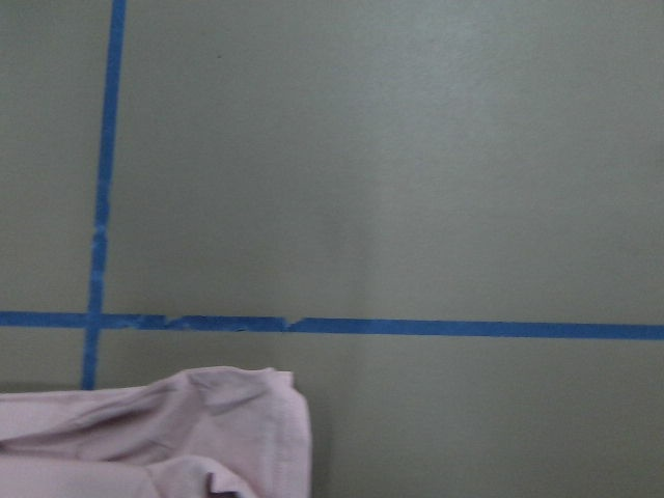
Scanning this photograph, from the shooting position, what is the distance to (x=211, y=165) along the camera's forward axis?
33.2cm

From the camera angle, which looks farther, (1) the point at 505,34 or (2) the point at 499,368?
(1) the point at 505,34

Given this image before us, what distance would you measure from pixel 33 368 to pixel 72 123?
16.8cm

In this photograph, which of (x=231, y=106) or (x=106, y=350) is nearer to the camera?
(x=106, y=350)

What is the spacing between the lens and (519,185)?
33.1 centimetres

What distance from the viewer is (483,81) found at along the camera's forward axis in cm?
34.0

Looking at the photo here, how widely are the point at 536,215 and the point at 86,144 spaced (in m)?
0.315

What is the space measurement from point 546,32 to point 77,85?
0.336 m

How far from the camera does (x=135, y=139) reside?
334 mm

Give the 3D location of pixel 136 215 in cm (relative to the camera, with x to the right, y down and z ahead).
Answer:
(-13.4, -2.2, 32.7)

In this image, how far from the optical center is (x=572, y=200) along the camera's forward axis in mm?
330

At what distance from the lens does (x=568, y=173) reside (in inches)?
13.09

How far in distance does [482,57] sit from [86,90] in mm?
282

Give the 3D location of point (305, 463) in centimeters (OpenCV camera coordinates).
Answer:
(-1.8, 13.6, 30.3)

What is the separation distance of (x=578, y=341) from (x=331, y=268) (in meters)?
0.172

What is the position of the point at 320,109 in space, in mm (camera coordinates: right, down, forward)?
(-9, -97, 337)

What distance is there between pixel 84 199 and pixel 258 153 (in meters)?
0.123

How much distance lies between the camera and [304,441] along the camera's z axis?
0.999 ft

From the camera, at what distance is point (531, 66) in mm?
342

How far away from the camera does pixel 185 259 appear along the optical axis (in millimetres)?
324
